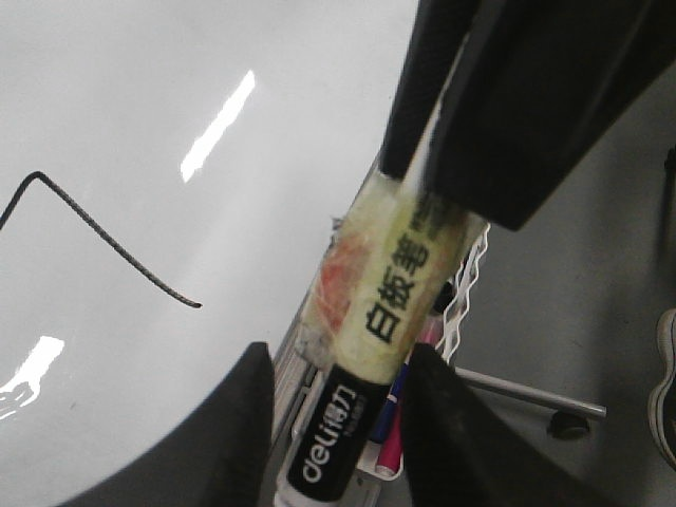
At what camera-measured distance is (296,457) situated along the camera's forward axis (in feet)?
0.349

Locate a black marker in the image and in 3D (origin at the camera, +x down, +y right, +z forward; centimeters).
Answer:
[332, 443], at (4.2, -0.1, 10.3)

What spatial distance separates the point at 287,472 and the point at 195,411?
0.115ft

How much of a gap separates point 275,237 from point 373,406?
0.189 metres

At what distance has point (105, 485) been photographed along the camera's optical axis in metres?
0.063

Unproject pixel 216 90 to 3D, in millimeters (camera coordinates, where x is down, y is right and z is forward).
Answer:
(-77, -66, 282)

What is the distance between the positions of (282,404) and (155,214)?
0.366 feet

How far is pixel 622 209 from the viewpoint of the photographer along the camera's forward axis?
1382 millimetres

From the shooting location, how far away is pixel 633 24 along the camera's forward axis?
0.090m

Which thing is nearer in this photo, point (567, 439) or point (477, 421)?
point (477, 421)

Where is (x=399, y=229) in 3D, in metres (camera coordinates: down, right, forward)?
(-0.001, 0.012, 0.105)

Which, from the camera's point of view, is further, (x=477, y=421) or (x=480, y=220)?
(x=480, y=220)

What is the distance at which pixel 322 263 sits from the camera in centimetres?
10.9

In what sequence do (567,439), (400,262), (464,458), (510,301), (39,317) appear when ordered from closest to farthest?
(464,458) → (400,262) → (39,317) → (567,439) → (510,301)

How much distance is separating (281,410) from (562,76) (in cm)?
21.4

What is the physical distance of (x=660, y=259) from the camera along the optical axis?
1.273 m

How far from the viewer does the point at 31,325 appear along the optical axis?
0.692ft

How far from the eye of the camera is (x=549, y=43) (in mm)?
93
